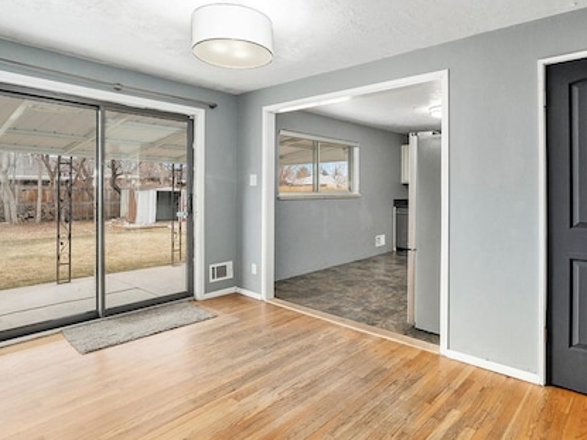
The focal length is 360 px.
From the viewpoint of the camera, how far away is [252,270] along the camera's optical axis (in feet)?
15.5

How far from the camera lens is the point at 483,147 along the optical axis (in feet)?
8.52

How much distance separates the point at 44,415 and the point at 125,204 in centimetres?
214

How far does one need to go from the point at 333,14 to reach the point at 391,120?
3919 millimetres

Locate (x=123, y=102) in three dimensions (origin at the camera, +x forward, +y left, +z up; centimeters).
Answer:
(388, 171, 122)

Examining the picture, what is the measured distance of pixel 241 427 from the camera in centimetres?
217

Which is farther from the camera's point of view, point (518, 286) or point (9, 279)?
point (9, 279)

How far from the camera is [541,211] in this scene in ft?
7.68

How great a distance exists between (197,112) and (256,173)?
3.25 feet

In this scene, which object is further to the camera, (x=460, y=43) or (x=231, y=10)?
(x=460, y=43)

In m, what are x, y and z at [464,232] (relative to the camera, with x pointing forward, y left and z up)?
(2.74, -1.35, -0.09)

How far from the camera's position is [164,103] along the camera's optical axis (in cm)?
414

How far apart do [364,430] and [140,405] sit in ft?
4.49

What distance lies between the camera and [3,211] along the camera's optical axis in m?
3.48

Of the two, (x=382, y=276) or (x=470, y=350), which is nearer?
(x=470, y=350)

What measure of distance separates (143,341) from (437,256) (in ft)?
8.87

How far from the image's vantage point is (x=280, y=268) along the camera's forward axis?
5517 millimetres

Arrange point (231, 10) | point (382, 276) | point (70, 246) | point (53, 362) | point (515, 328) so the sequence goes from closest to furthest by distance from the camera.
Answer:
1. point (231, 10)
2. point (515, 328)
3. point (53, 362)
4. point (70, 246)
5. point (382, 276)

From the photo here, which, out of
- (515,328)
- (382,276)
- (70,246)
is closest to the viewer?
(515,328)

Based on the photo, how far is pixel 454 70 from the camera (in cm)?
272

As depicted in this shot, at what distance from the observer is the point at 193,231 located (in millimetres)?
4566

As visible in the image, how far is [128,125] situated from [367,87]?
2.56 meters

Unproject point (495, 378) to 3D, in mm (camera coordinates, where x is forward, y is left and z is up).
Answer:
(2546, -1452, -1120)
